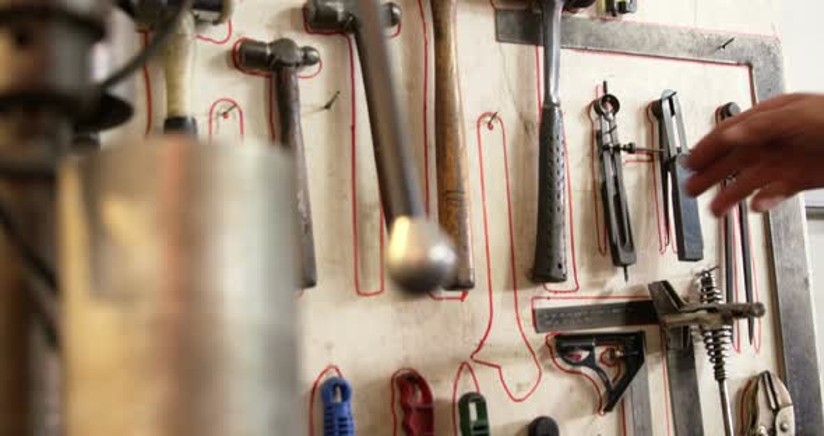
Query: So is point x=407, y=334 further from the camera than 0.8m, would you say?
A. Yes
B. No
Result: A.
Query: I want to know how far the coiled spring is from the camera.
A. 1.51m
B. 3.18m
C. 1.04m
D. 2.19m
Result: A.
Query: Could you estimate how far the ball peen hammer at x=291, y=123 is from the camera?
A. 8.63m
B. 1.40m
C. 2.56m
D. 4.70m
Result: B.
